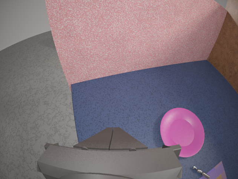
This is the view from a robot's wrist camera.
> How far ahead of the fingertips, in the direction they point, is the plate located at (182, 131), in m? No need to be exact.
0.17 m or so.
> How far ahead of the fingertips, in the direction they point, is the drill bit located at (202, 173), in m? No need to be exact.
0.04 m or so.
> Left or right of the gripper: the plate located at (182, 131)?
For the plate located at (182, 131), it's right.
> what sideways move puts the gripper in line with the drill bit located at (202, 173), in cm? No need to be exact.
Best guess: 26 cm to the right.
